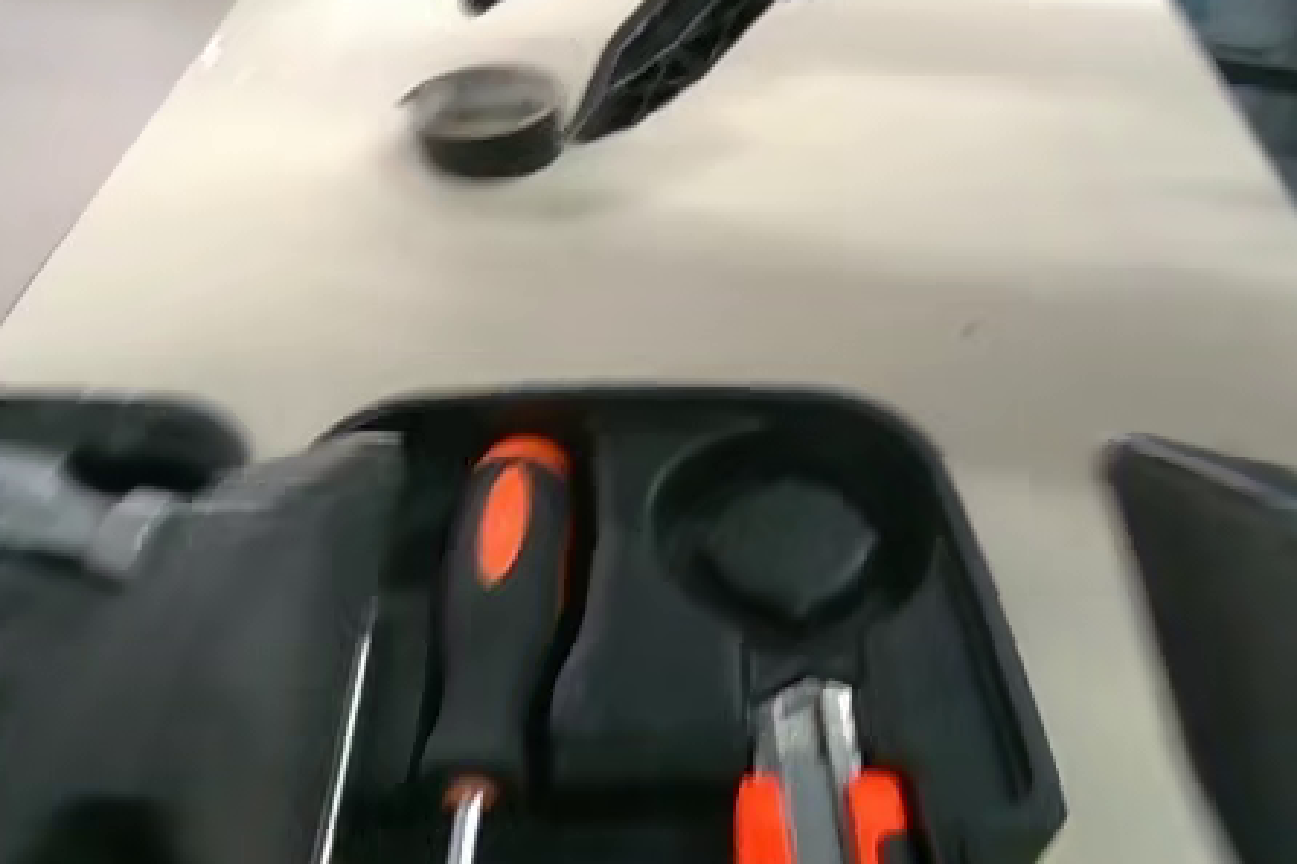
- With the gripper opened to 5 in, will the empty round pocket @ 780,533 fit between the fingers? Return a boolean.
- True
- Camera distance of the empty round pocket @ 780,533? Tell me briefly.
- About 9.4 in.
